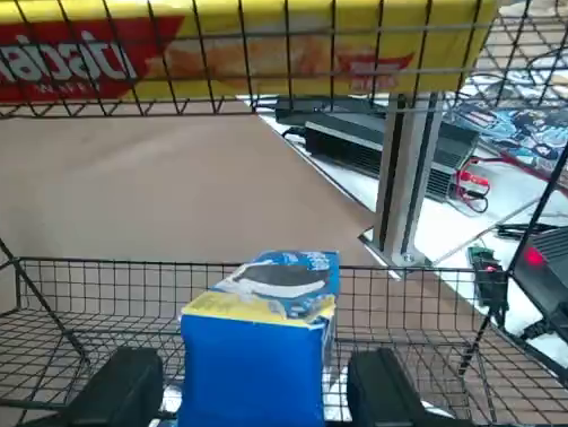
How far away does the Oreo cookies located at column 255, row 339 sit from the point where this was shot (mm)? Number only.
160
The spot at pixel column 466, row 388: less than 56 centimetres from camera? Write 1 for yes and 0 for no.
1
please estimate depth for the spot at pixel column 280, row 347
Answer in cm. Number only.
15.9
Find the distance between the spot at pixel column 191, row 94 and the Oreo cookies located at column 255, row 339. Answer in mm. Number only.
90
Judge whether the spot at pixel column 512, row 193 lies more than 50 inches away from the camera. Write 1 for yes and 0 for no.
0
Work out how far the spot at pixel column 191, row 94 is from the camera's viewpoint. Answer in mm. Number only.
150
